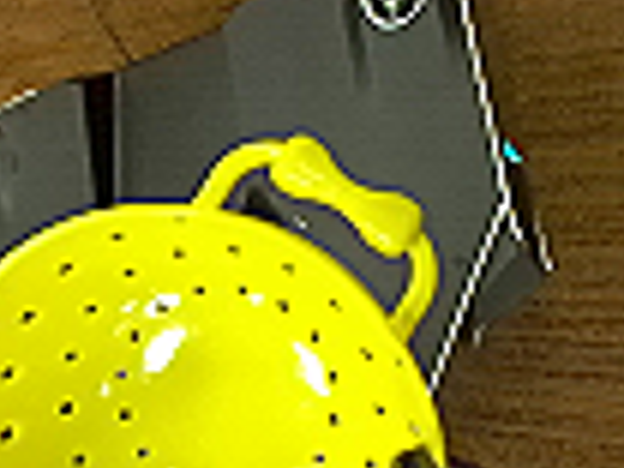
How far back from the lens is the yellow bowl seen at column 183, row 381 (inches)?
6.0 in
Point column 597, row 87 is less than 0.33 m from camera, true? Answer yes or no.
No
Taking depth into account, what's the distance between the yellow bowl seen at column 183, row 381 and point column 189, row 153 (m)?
0.480 m
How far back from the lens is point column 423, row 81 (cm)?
45.3 cm
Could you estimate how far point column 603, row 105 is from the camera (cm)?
55.7 cm
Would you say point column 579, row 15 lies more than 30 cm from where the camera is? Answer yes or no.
Yes
